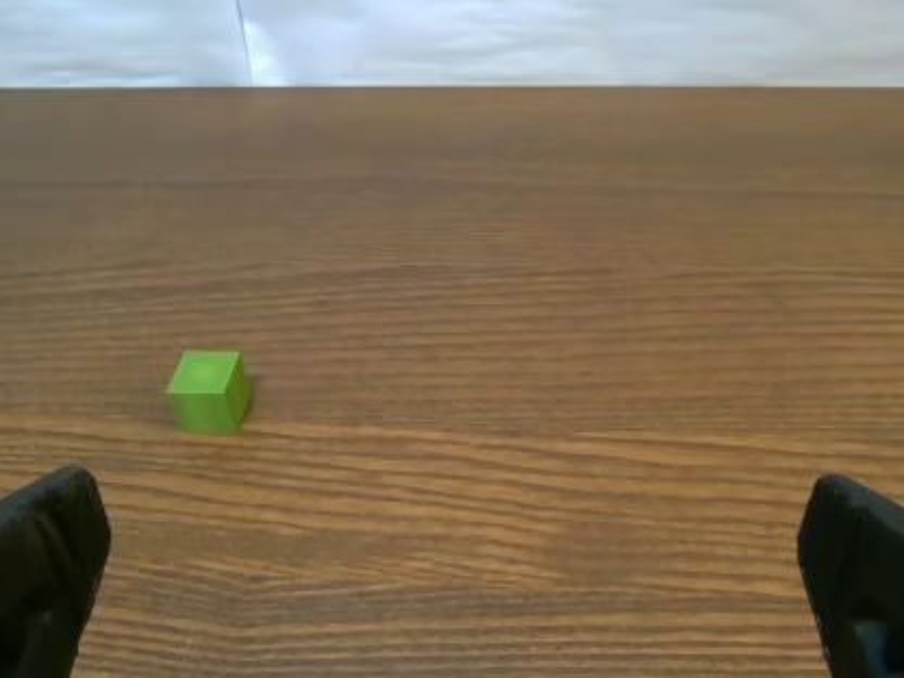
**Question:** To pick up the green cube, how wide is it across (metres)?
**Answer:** 0.035 m

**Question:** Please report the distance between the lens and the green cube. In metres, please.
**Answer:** 0.314 m

